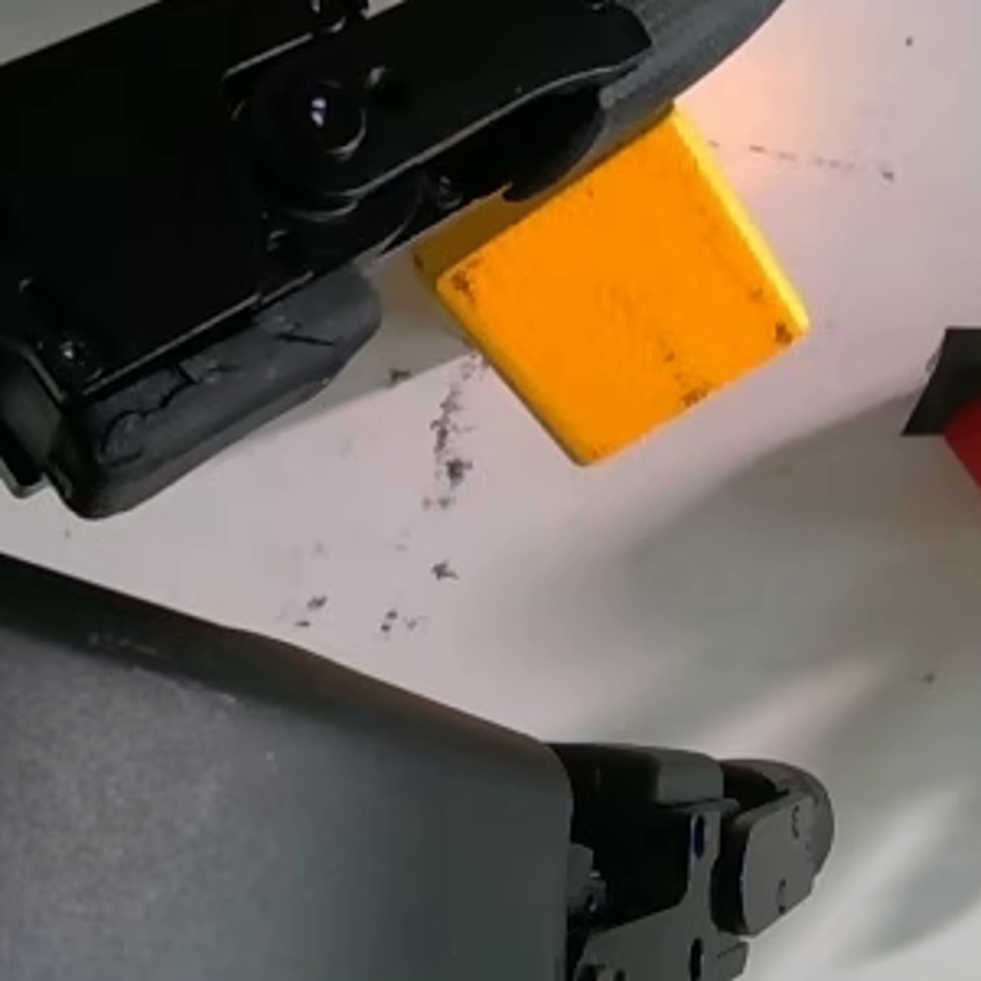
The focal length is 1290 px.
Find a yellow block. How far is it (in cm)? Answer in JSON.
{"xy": [620, 294], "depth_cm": 20.1}
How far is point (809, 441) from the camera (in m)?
0.28
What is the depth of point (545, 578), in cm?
29.9
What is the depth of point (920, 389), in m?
0.28
